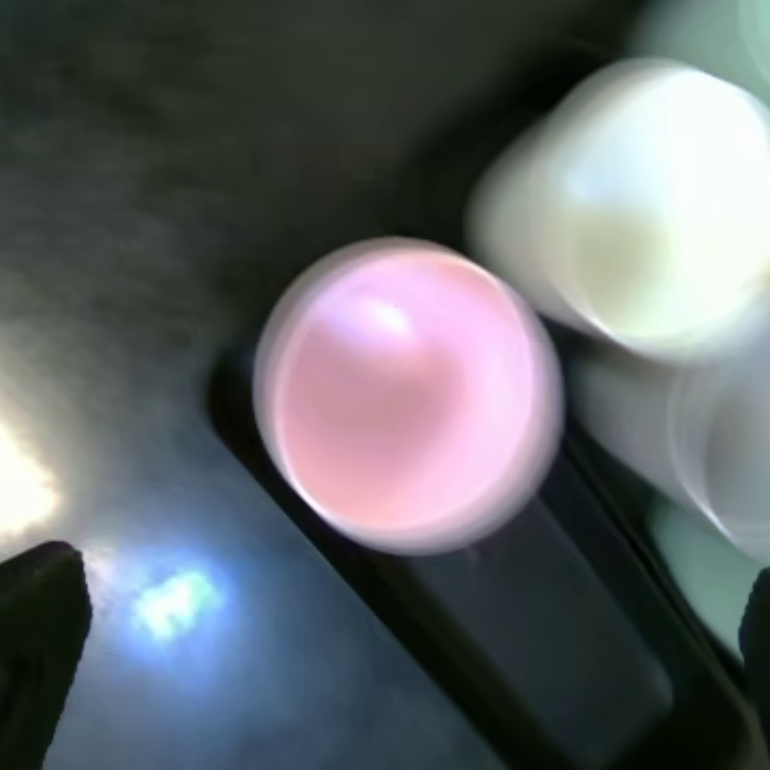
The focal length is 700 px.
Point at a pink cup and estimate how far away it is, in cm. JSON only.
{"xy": [373, 383], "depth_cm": 18.5}
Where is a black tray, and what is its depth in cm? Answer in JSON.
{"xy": [533, 619], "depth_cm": 29.4}
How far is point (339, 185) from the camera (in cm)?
25.8
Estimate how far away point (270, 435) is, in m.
0.169
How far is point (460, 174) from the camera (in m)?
0.268
